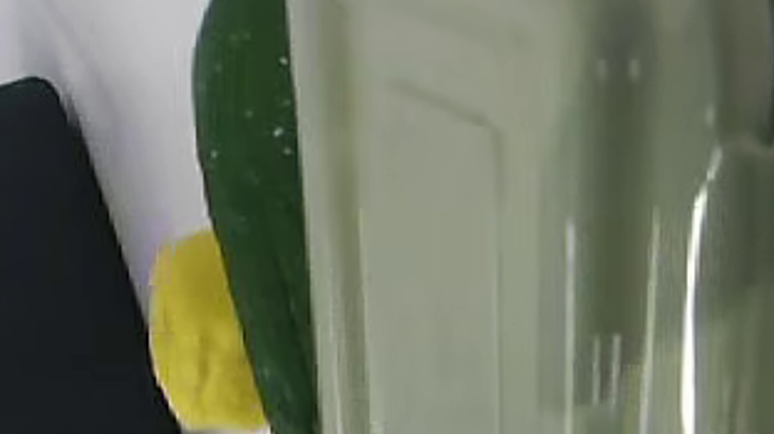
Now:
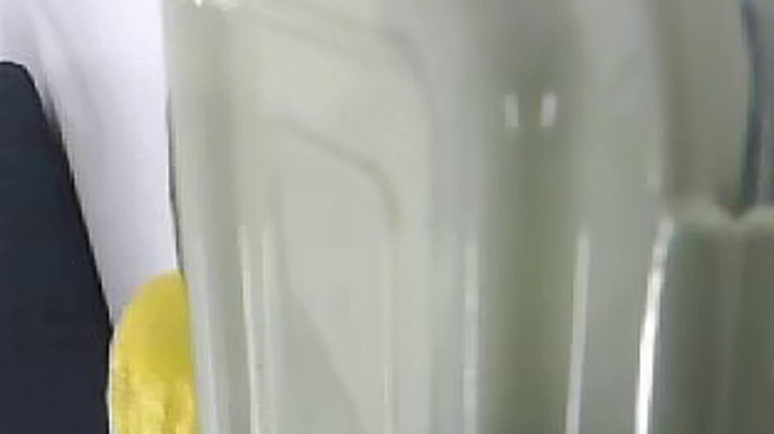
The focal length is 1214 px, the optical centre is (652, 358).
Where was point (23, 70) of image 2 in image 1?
[48, 84]
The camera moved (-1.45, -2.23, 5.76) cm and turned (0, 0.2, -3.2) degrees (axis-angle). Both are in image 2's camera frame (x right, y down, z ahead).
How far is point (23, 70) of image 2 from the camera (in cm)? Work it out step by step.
Same point in image 1: (48, 84)
Lens distortion: small
Without the rotation = (48, 84) rotated by (0, -0.2, 3.2) degrees = (59, 50)
Disparity in x = 59 − 23 = 36 px
Pixels from centre = 59 − 652 = -593 px
Depth = (focal length × move right − pixels from centre × move ahead) ÷ disparity = (1214 × (-1.45) − (-593) × 5.76) ÷ 36 = (-1760.3 − (-3415.68)) ÷ 36 = 1655.38 ÷ 36 = 46.0 cm
